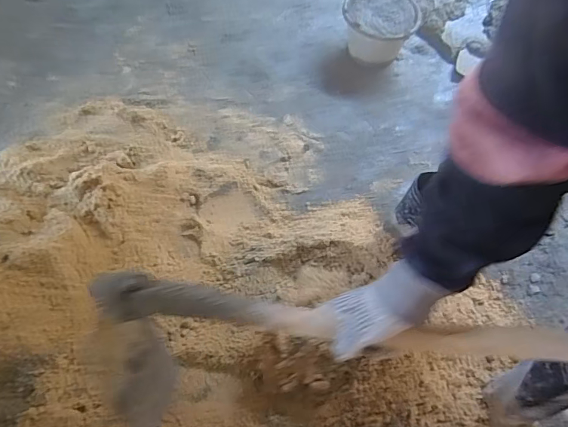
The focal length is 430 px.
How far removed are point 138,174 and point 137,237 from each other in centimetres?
18.6

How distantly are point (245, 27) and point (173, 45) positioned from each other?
0.904ft

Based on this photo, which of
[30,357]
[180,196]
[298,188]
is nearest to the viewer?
[30,357]

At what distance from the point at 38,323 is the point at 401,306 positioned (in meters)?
0.695

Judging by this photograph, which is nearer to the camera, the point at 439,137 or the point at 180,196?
the point at 180,196

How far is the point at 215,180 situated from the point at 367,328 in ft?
2.612

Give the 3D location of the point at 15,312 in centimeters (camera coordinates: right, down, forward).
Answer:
(-51.1, 18.8, 77.4)

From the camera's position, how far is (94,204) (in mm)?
1011

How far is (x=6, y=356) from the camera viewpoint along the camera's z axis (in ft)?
2.426

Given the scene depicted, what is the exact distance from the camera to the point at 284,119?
1404 millimetres

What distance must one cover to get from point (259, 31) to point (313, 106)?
418mm

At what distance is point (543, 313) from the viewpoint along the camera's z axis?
1081 millimetres

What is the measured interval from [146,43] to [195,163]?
0.614 meters

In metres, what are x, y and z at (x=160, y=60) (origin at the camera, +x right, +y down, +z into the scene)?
(-0.442, -0.542, 1.535)

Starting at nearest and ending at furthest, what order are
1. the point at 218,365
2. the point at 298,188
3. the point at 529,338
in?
the point at 529,338
the point at 218,365
the point at 298,188

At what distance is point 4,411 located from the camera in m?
0.717

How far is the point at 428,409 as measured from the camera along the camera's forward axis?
0.817 metres

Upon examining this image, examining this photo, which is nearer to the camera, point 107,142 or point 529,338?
point 529,338

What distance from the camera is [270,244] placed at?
1100 mm

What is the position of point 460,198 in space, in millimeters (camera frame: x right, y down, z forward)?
(181, -15, 455)

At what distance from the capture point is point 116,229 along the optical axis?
100.9 cm

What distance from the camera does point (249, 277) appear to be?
104.5 cm
